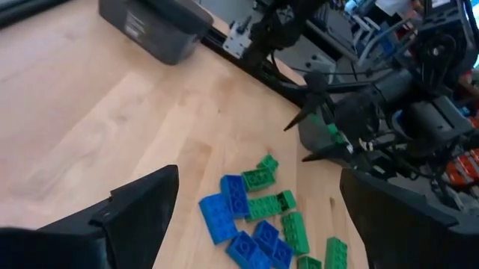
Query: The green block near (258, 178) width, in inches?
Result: Somewhere near 1.4 inches.
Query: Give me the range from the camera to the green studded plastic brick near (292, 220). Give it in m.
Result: It's roughly 0.396 meters from the lens.
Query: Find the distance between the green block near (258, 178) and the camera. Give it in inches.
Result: Looks like 16.4 inches.
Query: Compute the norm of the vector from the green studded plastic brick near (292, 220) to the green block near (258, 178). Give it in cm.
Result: Best guess: 8.8 centimeters.
